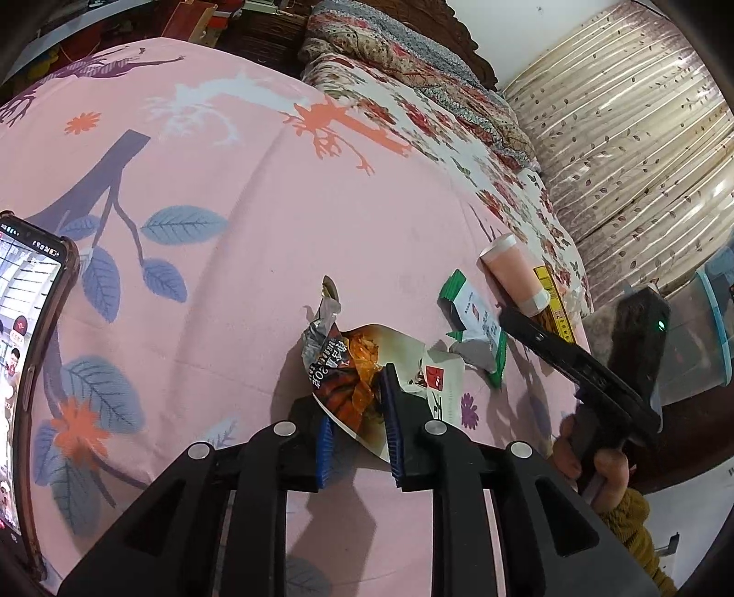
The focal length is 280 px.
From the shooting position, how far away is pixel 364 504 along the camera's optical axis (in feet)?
0.388

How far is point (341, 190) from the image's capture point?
21.3 cm

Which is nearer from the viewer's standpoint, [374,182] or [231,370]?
[231,370]

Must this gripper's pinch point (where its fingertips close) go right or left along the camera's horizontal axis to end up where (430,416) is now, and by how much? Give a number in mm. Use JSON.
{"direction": "right", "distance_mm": 24}

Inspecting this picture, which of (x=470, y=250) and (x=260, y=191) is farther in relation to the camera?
(x=470, y=250)

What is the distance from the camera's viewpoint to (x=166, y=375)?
95mm

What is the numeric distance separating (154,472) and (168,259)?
98 millimetres

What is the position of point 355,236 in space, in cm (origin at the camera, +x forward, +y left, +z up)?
(19.7, 0.3, 5.1)

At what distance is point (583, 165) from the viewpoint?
1.154m

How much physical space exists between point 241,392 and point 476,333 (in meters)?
0.172

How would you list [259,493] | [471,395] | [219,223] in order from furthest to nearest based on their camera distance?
[471,395] > [219,223] > [259,493]

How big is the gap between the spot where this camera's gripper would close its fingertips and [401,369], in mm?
21

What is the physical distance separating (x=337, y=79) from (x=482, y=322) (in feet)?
2.397

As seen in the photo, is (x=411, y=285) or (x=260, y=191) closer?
(x=260, y=191)

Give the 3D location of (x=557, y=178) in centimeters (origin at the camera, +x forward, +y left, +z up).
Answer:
(134.1, -127.2, 83.6)

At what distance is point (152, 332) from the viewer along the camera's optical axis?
0.098 meters

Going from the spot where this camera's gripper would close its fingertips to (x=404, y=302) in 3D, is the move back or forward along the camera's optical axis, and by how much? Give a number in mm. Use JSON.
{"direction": "forward", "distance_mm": 65}

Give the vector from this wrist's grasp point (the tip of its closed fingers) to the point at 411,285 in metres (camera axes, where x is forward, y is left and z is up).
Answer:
(0.077, -0.038, 0.052)

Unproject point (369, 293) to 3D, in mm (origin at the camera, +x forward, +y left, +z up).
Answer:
(179, -6, 10)

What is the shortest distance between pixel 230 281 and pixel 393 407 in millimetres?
97

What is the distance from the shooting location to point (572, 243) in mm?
1169

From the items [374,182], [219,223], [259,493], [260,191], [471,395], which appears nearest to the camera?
[259,493]

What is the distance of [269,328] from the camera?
0.132 m

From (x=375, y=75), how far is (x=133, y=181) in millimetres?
1084

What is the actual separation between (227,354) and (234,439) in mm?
37

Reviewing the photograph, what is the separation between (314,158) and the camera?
8.40 inches

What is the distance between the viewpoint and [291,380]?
5.01 inches
